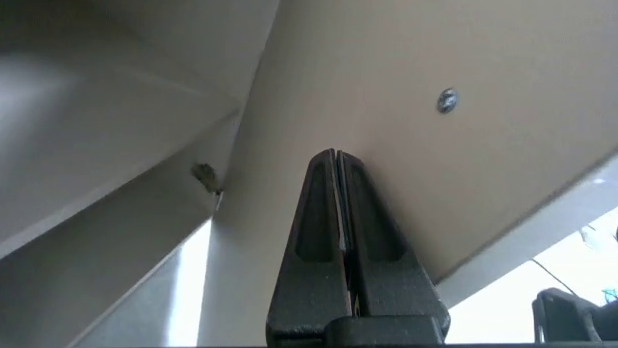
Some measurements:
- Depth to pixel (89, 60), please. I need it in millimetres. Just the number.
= 409
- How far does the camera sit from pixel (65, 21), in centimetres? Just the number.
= 44.3
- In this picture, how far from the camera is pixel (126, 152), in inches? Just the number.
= 13.2
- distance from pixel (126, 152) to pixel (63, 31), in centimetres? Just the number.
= 23.1
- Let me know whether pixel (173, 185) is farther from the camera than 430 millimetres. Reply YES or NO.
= YES
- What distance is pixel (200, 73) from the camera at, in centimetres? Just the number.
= 46.4
